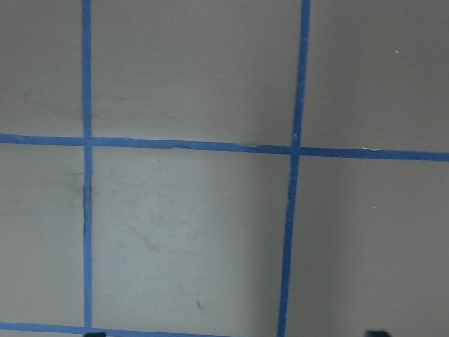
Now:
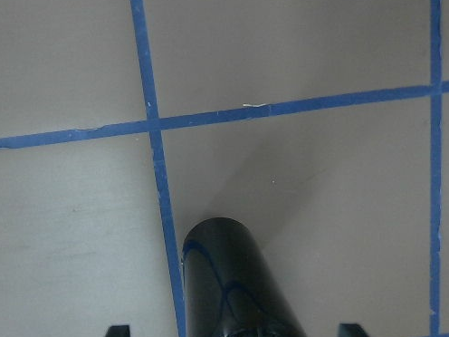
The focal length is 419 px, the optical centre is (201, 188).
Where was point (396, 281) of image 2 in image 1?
out of view
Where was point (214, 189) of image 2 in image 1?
[329, 205]
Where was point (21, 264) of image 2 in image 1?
[175, 234]
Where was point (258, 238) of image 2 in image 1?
[354, 248]
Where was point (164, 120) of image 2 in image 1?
[303, 148]
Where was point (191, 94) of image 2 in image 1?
[327, 134]
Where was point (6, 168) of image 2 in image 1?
[183, 163]
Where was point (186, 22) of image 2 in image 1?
[335, 83]
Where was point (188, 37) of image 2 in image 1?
[334, 94]
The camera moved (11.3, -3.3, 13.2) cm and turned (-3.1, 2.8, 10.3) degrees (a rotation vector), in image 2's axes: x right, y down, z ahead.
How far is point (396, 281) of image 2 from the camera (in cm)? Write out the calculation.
Same point in image 1: out of view, so can't triangulate
Depth ≈ 39.0 cm
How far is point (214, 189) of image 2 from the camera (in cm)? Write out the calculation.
Same point in image 1: (329, 205)
Lens distortion: small
Without the rotation = (329, 205) rotated by (3.1, -2.8, -10.3) degrees = (306, 161)
Disparity in x = 306 - 214 = 92 px
Pixels from centre = 306 - 201 = 105 px
Depth = (focal length × move right - pixels from centre × move ahead) / disparity = (419 × 11.3 - 105 × 13.2) / 92 = (4734.7 - 1386) / 92 = 3348.7 / 92 = 36.4 cm
